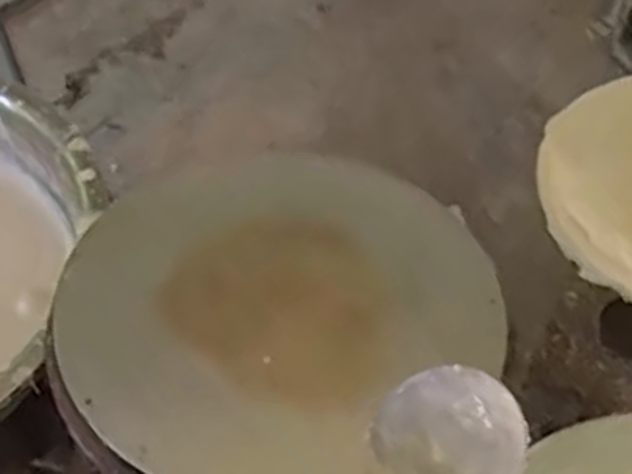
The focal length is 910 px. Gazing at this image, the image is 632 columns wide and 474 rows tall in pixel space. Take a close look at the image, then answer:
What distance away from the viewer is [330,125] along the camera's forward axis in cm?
195.3

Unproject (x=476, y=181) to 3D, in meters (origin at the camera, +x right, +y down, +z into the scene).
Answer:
(0.384, -0.131, 2.199)

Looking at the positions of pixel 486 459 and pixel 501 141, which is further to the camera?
pixel 501 141

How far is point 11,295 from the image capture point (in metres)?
1.025

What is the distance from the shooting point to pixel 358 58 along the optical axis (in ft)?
7.761

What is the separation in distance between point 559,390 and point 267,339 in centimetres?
45.4

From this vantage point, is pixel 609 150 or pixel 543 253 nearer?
pixel 609 150

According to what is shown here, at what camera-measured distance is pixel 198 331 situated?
81.0 centimetres

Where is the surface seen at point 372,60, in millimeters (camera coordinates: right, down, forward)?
(141, -448, 2346)

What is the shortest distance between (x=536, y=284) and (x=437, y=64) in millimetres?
729

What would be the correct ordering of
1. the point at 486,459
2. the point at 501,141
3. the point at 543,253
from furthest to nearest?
the point at 501,141, the point at 543,253, the point at 486,459

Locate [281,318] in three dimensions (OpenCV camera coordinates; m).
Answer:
(-0.031, 0.073, 0.795)

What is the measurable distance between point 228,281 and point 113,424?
0.175 metres

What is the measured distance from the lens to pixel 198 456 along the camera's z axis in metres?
0.699

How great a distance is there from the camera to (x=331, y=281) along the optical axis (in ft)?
2.661

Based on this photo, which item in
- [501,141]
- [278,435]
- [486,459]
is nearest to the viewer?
[486,459]

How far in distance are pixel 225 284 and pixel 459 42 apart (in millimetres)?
1642

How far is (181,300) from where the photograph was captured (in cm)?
82.5

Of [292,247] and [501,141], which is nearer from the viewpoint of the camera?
[292,247]

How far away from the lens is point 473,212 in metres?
2.162

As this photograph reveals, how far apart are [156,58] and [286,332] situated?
5.609 feet

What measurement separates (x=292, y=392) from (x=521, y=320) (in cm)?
112.6

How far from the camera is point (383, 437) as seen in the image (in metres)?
0.531
